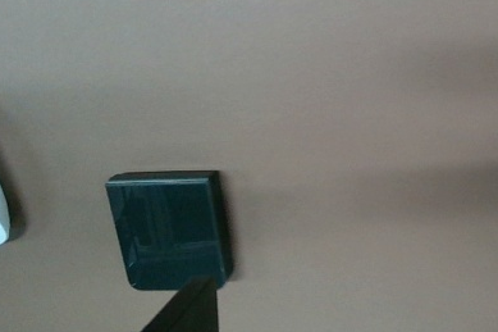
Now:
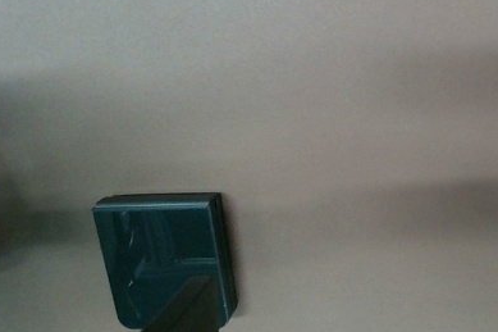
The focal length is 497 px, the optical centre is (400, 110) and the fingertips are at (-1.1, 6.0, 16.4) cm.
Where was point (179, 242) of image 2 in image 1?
[181, 216]
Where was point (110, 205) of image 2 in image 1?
[120, 182]
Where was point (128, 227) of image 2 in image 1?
[136, 201]
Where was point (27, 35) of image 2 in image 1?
[46, 31]
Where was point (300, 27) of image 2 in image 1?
[293, 25]
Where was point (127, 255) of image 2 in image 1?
[134, 227]
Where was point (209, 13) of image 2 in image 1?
[207, 13]
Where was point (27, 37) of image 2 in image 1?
[46, 33]
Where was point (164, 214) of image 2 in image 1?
[167, 190]
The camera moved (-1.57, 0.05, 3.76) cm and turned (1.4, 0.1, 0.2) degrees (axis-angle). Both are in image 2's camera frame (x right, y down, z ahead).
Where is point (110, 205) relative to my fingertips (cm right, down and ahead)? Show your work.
Match in image 1: (120, 182)
Lens distortion: small
With the camera's turn undone = (120, 182) rotated by (-1.4, -0.1, -0.2) degrees = (118, 196)
Disparity in y = 196 - 205 = -9 px, too small to triangulate
Estimated depth ≈ 28.3 cm
Right of the camera ≈ -16.7 cm
Down from the camera ≈ 5.5 cm
Offset = (right, down, depth) - fingertips = (-16.7, 5.5, 28.3) - (-1.1, 6.0, 16.4) = (-15.6, -0.5, 11.9) cm
Between the fingers? no
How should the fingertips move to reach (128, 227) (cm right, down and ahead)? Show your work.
Match in image 1: (136, 201)
Lens distortion: small, but there's too little parallax to triangulate reliably
Estimated depth ≈ 28.4 cm
Right of the camera ≈ -15.7 cm
Down from the camera ≈ 6.7 cm
Offset = (right, down, depth) - fingertips = (-15.7, 6.7, 28.4) - (-1.1, 6.0, 16.4) = (-14.6, 0.7, 12.0) cm
Between the fingers? no
